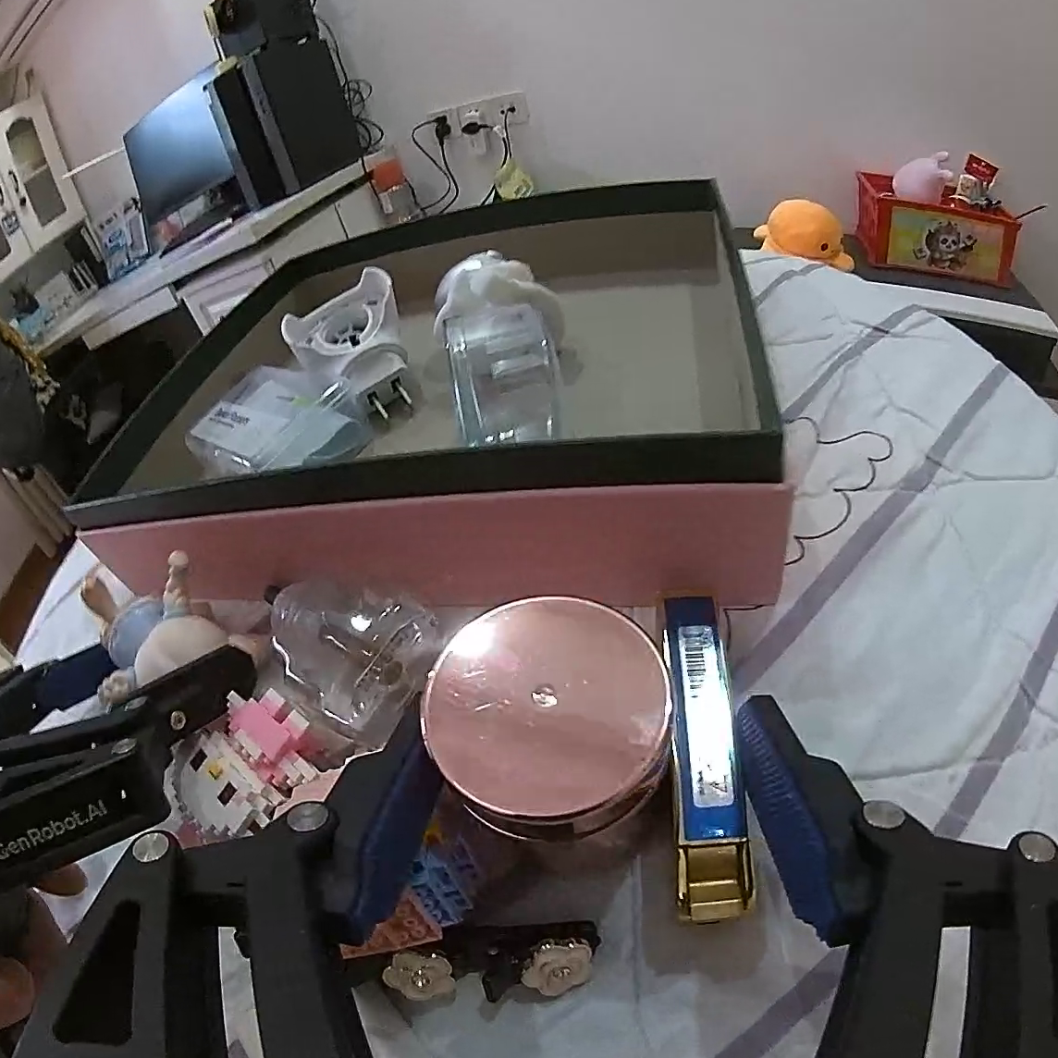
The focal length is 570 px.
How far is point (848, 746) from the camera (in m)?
0.125
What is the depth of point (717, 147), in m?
0.992
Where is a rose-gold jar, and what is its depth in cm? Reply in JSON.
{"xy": [547, 707], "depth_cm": 9.9}
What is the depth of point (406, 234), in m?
0.295
